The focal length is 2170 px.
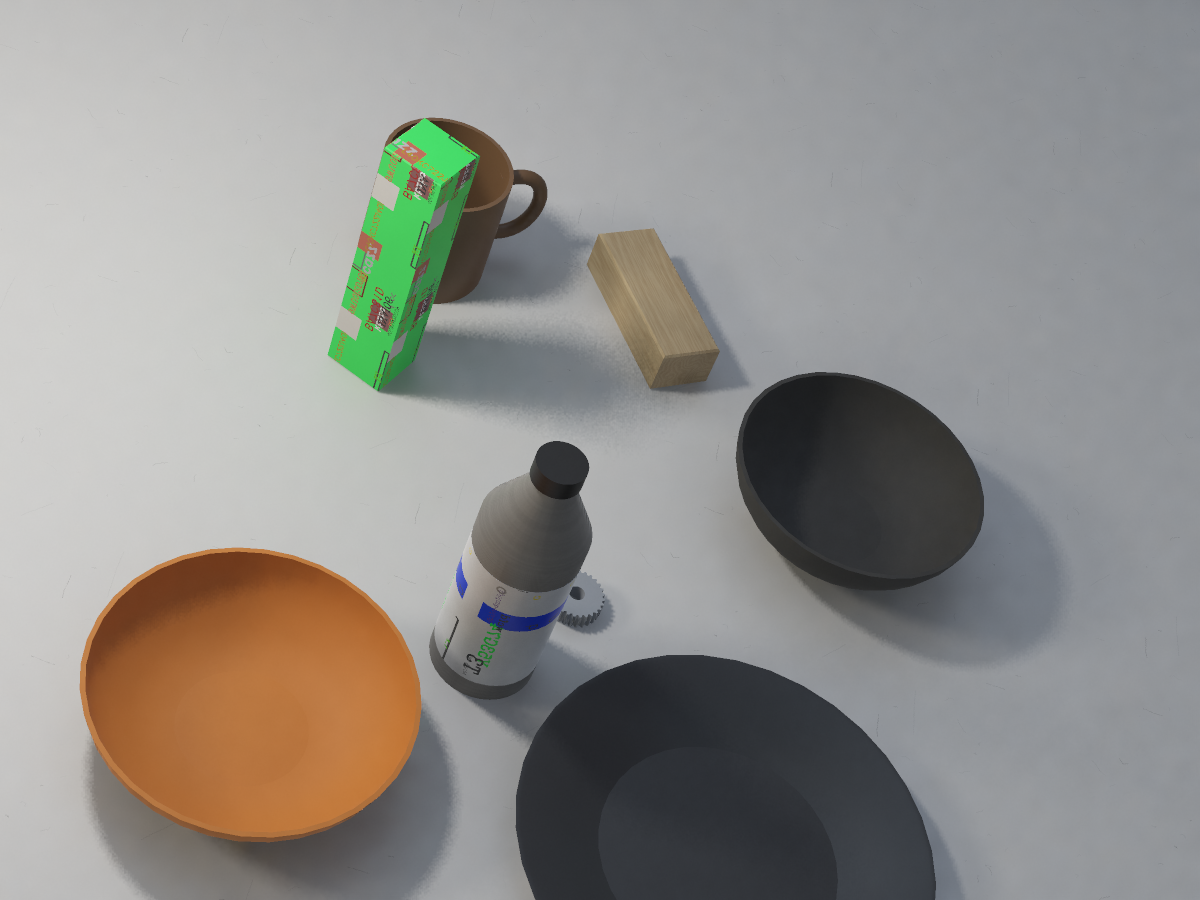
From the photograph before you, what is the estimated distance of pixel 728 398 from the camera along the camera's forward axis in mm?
1497

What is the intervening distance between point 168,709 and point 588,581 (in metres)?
0.277

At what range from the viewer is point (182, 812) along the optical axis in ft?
3.810

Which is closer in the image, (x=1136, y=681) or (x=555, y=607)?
(x=555, y=607)

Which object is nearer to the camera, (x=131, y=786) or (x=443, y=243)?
(x=131, y=786)

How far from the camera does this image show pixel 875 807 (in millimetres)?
1293

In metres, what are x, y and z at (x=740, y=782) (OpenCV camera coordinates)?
(0.084, 0.198, 1.291)

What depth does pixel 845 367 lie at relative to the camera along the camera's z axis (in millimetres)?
1549

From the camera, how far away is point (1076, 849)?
1.334 meters

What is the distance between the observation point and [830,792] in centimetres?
129.9

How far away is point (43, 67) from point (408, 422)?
38.2cm

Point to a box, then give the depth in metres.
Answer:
(402, 252), 1.323 metres

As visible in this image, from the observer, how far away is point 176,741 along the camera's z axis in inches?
47.38

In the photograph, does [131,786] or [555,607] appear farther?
[555,607]

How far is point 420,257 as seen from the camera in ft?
4.327

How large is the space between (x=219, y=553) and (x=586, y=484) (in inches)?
10.77

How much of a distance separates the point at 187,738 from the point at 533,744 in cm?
19.6

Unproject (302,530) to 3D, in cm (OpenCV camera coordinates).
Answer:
(-18.2, 4.9, 132.4)
